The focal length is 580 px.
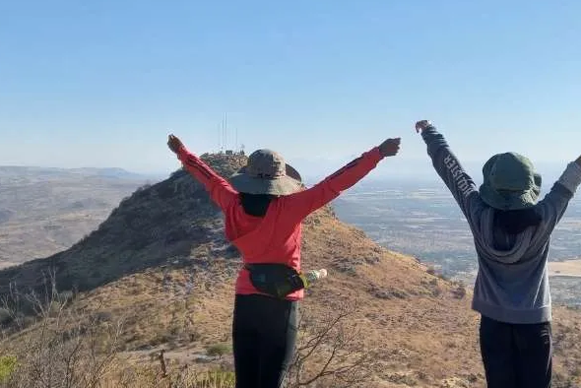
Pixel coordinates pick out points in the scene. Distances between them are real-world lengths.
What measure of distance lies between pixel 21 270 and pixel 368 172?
28864 mm

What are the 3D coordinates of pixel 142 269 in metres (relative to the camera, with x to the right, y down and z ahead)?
(-5.98, 3.09, 24.44)

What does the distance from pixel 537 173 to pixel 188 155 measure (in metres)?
2.01

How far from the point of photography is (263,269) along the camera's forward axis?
3041 millimetres

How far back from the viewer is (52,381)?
3.97 meters

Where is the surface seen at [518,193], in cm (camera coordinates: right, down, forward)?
(113, 0, 279)

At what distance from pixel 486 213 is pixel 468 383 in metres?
13.8

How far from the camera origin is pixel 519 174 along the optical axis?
9.11ft

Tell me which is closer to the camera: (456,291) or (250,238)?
(250,238)

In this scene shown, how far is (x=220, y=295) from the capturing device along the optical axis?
20880 mm

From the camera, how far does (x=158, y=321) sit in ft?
59.6

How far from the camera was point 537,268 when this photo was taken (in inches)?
110

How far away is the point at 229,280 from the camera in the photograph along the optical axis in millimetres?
22621

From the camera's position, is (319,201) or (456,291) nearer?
(319,201)

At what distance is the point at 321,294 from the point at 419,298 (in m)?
4.39

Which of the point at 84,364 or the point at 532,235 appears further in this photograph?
the point at 84,364

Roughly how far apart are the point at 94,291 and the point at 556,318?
18.4 m

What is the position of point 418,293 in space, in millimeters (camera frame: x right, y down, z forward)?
(5264, 4120, 23505)

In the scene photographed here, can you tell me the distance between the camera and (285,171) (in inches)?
134

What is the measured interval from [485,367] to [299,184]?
1415mm

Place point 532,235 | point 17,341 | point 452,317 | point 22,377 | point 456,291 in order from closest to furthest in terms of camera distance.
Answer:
1. point 532,235
2. point 22,377
3. point 17,341
4. point 452,317
5. point 456,291

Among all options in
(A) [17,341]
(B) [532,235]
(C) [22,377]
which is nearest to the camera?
(B) [532,235]

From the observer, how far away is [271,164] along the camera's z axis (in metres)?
3.17
